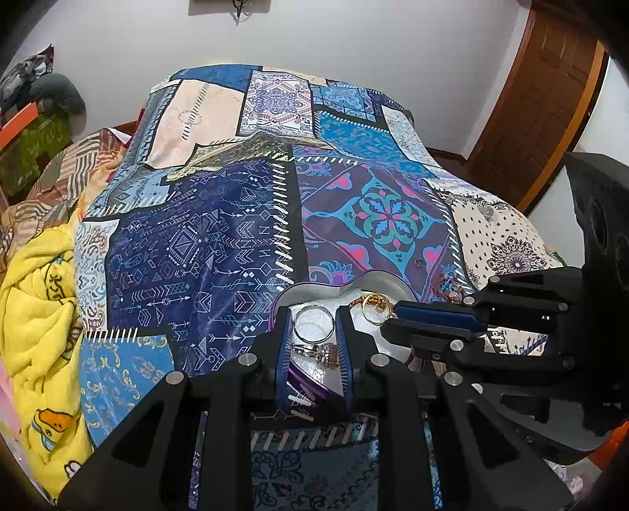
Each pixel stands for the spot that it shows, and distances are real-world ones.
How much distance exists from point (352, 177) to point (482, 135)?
7.083ft

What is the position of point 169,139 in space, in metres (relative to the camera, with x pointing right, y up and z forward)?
(-0.260, 0.202, 0.338)

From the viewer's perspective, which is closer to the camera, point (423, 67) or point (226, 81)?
point (226, 81)

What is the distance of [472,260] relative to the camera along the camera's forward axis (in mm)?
262

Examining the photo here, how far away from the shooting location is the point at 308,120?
49.6 centimetres

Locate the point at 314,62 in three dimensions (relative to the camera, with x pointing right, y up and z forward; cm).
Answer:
(-0.8, 106.3, 103.6)

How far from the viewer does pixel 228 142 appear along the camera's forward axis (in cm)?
38.5

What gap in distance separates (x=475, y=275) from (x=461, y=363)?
217mm

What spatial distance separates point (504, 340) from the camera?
17.8cm

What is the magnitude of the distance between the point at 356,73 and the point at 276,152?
4.360 feet

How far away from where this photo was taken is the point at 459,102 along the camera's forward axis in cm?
138.4

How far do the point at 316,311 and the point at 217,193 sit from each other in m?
0.14

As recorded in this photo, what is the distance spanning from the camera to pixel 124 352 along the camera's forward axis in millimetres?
155

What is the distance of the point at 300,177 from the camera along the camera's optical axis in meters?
0.25

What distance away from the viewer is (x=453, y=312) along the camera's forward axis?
0.365 ft

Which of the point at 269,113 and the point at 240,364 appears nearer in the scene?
the point at 240,364

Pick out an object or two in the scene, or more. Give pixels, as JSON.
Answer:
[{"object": "stone-set ring", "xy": [328, 354]}, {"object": "silver bangle", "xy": [313, 323]}]

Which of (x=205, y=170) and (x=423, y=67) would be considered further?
(x=423, y=67)
